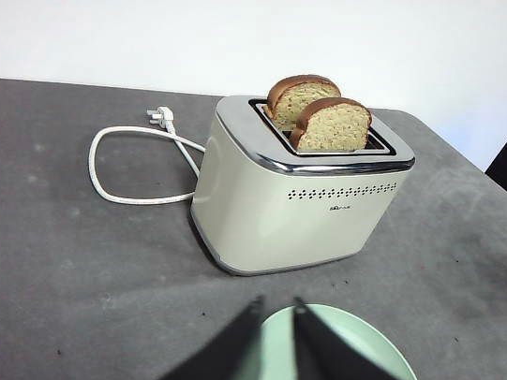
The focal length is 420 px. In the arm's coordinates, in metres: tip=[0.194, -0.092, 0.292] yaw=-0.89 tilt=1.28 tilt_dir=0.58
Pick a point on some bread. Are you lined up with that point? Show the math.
Bread: pixel (335, 127)
Spot straight below the gripper: below the picture
Error right in the picture ≈ 0.095 m
Error up in the picture ≈ 0.357 m
Picture right, in the arm's axes = (cos(yaw), sin(yaw)) = (cos(-0.89), sin(-0.89)) = (0.629, -0.777)
Picture up, in the arm's axes = (-sin(yaw), cos(yaw)) = (0.777, 0.629)
Move = error right × picture right + error up × picture up = 0.095 × (0.629, -0.777) + 0.357 × (0.777, 0.629) = (0.337, 0.151) m
New position = tip + move = (0.194, -0.092) + (0.337, 0.151) = (0.531, 0.059) m
Distance to move = √(0.337² + 0.151²) = 0.369 m
Lined up (within 0.02 m)? 0.369 ≥ 0.02, so no
